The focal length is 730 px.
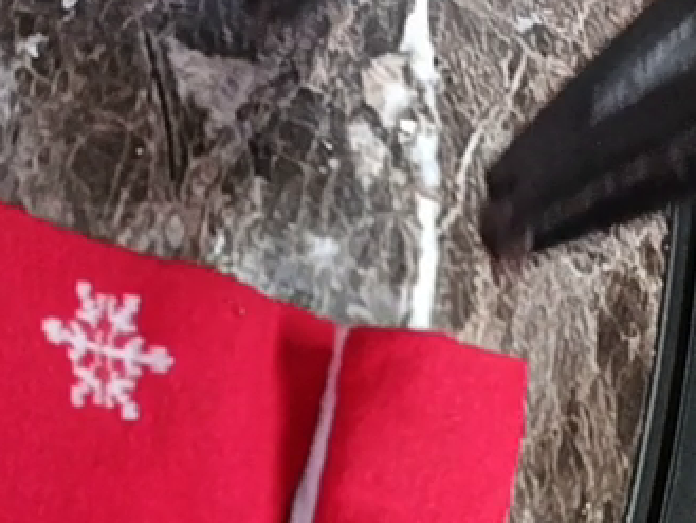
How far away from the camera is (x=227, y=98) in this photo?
0.10 meters

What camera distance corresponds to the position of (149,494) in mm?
80

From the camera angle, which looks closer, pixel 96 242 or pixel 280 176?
pixel 96 242

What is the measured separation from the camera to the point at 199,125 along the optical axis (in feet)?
0.33

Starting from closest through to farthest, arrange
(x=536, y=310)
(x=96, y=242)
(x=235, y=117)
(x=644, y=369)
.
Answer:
(x=96, y=242)
(x=235, y=117)
(x=536, y=310)
(x=644, y=369)

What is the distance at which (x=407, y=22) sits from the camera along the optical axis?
0.430 ft

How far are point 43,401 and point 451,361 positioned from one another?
0.05 meters

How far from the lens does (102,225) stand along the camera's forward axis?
89mm

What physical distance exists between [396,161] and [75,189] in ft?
0.18

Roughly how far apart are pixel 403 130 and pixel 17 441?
82 mm

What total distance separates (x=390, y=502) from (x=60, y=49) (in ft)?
0.24

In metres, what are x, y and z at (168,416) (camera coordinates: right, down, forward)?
(-0.022, 0.018, 0.084)

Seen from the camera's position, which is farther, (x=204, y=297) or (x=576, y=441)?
(x=576, y=441)

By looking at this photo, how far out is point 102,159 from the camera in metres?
0.09

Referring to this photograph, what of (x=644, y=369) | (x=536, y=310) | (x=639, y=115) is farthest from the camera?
(x=644, y=369)

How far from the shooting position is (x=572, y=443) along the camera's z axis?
5.63 inches

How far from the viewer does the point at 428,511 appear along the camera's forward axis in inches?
3.60

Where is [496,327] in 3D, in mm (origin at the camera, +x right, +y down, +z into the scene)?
(28, 12, 133)

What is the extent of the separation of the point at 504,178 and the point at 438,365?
1.35 inches

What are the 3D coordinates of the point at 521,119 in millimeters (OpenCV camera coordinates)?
(37, -30, 149)

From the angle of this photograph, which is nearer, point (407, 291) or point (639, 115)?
point (639, 115)

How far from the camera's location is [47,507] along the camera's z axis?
0.239 ft

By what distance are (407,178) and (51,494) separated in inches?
3.05
